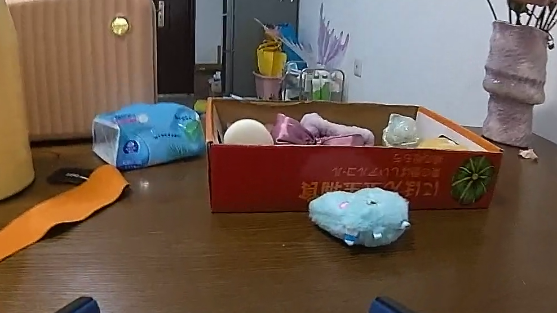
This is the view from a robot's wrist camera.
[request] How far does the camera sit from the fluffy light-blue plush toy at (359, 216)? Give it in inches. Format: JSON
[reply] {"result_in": 13}
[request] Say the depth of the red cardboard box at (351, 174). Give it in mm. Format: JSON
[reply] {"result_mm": 404}
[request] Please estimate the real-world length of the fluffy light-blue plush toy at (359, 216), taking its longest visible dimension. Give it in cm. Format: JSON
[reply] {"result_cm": 9}
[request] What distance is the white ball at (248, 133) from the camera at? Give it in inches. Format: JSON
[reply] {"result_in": 20}
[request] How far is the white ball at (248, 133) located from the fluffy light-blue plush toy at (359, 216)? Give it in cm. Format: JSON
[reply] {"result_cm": 20}
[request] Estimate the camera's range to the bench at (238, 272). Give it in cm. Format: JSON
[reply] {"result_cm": 32}
